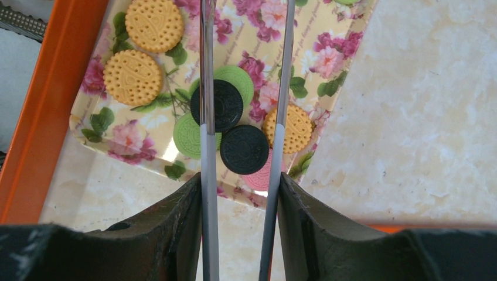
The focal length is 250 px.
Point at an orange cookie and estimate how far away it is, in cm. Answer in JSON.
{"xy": [154, 17], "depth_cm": 21.4}
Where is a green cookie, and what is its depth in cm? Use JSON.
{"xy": [230, 73], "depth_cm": 23.0}
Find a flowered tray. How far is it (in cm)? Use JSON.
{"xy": [123, 131], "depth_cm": 22.9}
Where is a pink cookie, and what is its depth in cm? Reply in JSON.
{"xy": [256, 180], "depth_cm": 24.9}
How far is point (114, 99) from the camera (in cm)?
22.6
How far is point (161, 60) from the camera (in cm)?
22.8
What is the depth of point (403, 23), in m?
0.274
